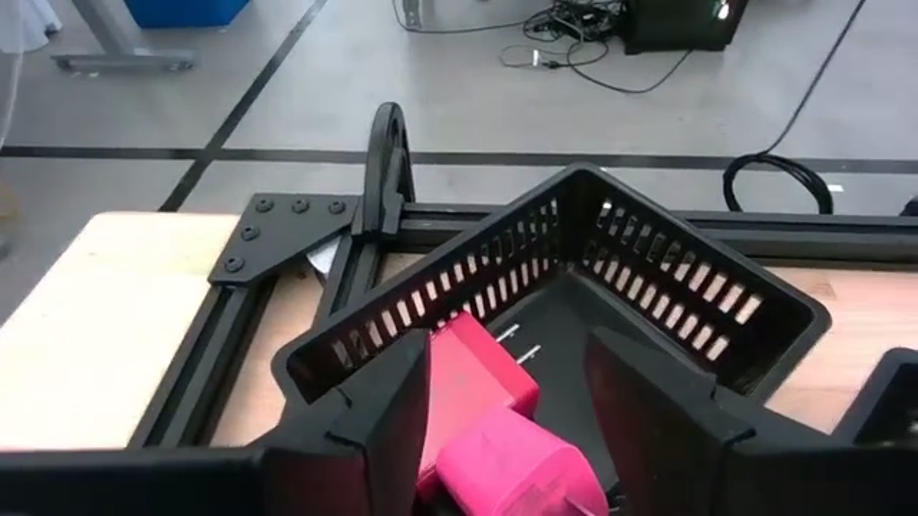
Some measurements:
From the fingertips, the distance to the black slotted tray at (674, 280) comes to 4.5 in.
